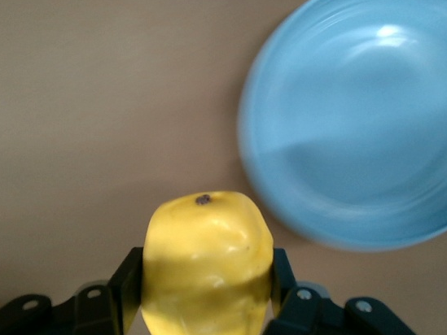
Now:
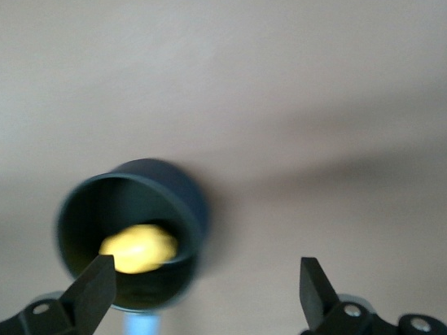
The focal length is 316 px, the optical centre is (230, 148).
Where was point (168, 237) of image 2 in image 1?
out of view
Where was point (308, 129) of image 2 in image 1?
[64, 253]
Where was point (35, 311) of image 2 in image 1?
on the gripper
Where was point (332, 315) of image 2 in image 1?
on the gripper
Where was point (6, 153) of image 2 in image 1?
out of view
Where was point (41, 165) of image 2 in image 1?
out of view
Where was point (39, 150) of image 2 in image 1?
out of view
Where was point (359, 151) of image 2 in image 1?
hidden
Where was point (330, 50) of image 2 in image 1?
[70, 158]
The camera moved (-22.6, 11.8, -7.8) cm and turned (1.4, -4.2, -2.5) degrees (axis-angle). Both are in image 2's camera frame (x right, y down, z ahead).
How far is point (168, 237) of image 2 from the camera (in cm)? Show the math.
Same point in image 1: out of view, so can't triangulate
Depth by eye ≈ 39.6 cm
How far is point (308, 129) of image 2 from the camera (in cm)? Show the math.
Same point in image 1: (64, 253)
Lens distortion: small
With the camera's turn undone = (64, 253) rotated by (-1.4, 4.2, 2.5) degrees = (87, 251)
Disparity in x = 87 - 308 = -221 px
Pixels from centre = 87 - 230 = -143 px
Depth = (focal length × move right - pixels from centre × move ahead) / disparity = (316 × (-22.6) - (-143) × (-7.8)) / (-221) = (-7141.6 - 1115.4) / (-221) = -8257 / (-221) = 37.4 cm
